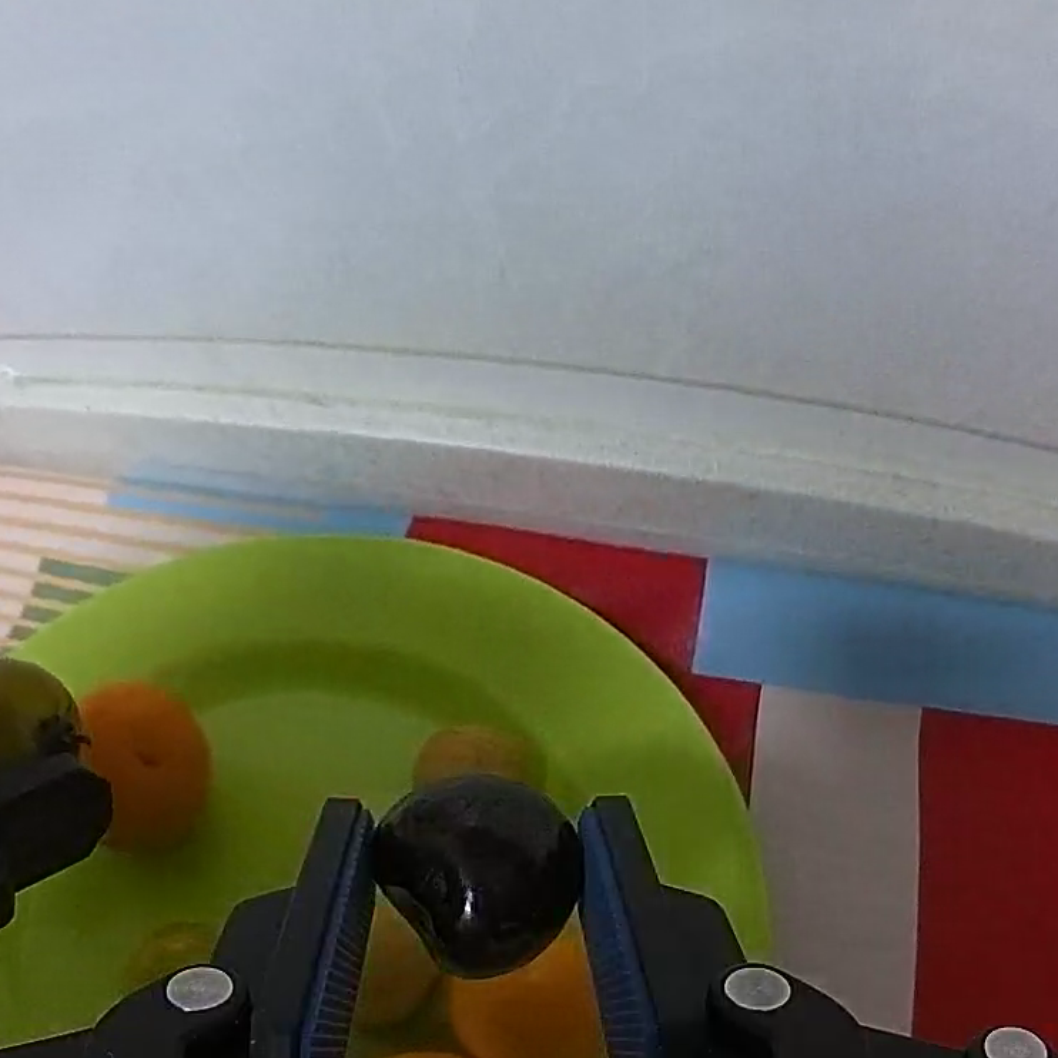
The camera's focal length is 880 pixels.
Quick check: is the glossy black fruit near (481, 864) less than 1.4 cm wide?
no
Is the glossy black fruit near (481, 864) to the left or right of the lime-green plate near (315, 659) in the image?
right
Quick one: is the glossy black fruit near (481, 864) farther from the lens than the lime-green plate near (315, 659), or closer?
closer
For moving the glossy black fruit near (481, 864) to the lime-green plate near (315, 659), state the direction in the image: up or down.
up
